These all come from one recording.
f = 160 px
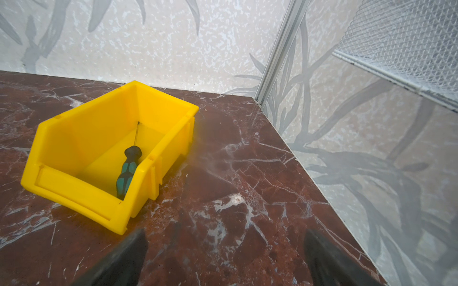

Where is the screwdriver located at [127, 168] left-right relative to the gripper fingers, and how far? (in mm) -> Left by 134mm
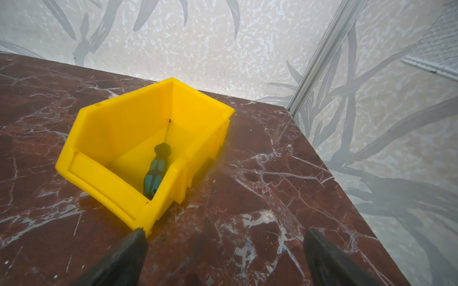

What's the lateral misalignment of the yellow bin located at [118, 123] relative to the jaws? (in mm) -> Left by 142mm
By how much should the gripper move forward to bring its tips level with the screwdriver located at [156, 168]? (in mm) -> 104mm
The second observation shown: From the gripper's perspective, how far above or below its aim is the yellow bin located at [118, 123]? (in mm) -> Up by 15mm
